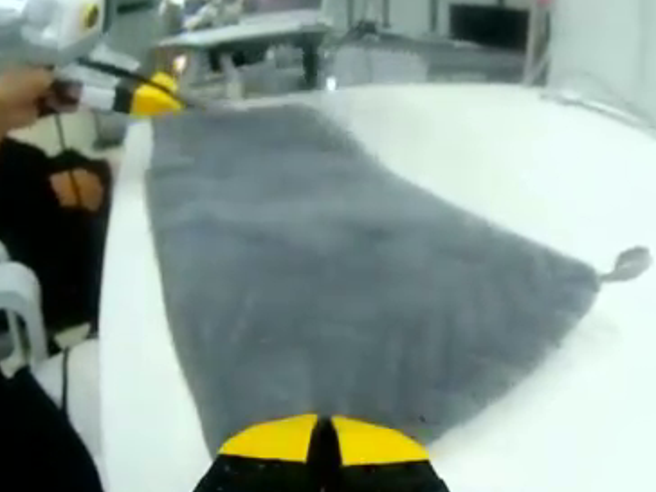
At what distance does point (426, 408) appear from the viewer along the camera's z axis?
125mm

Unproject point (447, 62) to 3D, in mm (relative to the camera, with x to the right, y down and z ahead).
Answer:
(775, -1163, 2148)

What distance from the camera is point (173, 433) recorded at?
124mm

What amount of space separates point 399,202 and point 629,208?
0.835 feet

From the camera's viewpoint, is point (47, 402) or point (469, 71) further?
point (469, 71)

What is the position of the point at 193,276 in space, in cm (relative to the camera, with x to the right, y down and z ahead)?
(-6.7, 1.6, 18.2)

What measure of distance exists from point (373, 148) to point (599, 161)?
0.30 m

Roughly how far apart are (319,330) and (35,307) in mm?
402

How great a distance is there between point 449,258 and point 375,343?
0.201 ft

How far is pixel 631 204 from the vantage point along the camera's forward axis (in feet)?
0.94

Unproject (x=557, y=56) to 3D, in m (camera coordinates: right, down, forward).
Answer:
(1.786, -1.436, 2.281)

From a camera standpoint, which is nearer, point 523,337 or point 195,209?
point 523,337

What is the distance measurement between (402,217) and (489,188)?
0.464 ft

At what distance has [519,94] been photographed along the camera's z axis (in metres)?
0.78

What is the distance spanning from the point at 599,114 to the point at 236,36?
0.80 metres

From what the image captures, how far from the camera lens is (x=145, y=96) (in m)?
0.28

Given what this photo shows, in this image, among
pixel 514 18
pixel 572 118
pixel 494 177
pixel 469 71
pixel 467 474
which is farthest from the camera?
pixel 514 18

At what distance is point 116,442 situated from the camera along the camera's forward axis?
0.12 metres

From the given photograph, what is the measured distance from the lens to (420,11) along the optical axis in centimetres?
389.5

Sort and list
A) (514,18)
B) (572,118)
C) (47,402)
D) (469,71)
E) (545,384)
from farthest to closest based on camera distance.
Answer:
(514,18)
(469,71)
(572,118)
(47,402)
(545,384)

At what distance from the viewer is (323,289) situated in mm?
166

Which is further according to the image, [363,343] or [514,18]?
[514,18]

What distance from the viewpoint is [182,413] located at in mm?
132
